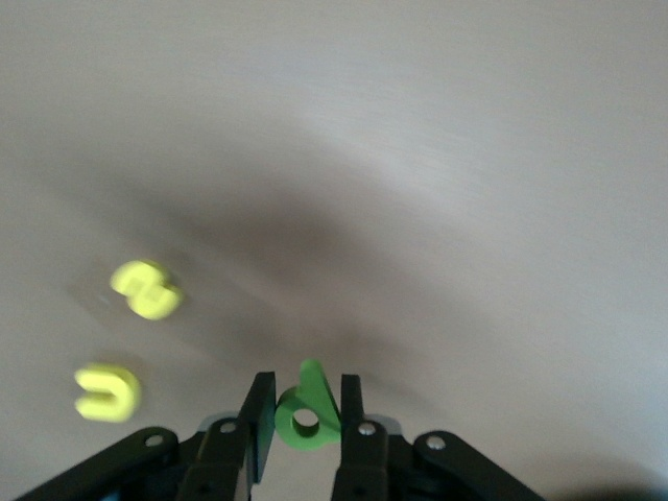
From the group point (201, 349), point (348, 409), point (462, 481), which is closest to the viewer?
point (462, 481)

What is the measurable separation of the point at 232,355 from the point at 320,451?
0.065 meters

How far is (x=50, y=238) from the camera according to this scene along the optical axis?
176 mm

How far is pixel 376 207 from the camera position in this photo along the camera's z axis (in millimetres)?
175

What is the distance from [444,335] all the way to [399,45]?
5.00 inches

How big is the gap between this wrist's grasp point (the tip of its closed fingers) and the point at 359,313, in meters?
0.043

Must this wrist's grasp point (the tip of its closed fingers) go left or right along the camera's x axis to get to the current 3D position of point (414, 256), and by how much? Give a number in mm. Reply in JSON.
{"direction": "right", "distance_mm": 45}

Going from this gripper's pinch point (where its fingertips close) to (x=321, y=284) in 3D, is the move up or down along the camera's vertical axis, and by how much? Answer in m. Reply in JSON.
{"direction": "up", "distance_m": 0.045}

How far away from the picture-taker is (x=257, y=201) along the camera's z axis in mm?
174

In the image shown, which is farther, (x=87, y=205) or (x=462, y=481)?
(x=87, y=205)

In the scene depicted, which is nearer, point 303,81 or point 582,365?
point 303,81

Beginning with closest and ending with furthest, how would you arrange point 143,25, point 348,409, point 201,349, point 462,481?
point 462,481 → point 348,409 → point 143,25 → point 201,349

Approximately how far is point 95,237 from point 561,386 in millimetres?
226

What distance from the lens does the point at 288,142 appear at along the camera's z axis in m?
0.169

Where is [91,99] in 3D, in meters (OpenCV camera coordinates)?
(-0.101, -0.063, 0.165)

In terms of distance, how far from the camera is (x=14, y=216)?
17.4 centimetres

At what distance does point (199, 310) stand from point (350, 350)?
0.071 m

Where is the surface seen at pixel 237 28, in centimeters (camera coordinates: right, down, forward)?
(-4.0, -8.9, 16.0)

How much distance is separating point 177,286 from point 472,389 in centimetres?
14.6

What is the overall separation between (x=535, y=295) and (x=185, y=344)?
6.40 inches

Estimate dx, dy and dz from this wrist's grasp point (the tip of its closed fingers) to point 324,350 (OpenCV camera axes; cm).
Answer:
(0.5, -1.4, 2.4)

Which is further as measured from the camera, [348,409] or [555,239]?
[555,239]

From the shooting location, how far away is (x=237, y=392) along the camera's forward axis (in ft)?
0.627

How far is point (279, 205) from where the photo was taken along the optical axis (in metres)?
0.174

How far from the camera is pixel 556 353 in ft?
0.621

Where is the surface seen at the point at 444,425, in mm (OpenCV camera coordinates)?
(52, 84, 196)

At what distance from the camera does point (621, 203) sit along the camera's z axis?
17.6 centimetres
